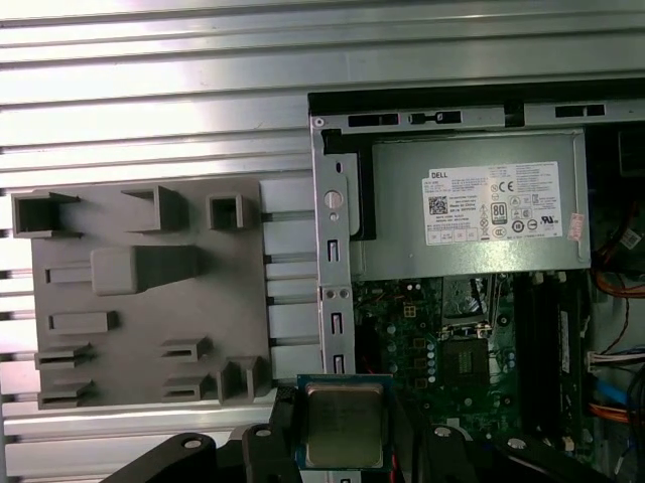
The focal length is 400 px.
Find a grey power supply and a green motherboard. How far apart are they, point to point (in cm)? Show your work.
Grey power supply: pixel (469, 206), depth ~ 22.2 cm
Green motherboard: pixel (413, 333), depth ~ 36.3 cm
Difference in the image plane ~ 10.2 cm
Depth difference = 36.3 - 22.2 = 14.1 cm
Distance = sqrt(difference in the image plane**2 + depth difference**2) = sqrt(10.2**2 + 14.1**2) = 17.4 cm
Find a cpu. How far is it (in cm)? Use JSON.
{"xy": [345, 426], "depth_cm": 14.9}
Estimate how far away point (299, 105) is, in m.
0.379
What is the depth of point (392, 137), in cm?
21.8
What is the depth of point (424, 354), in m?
0.363
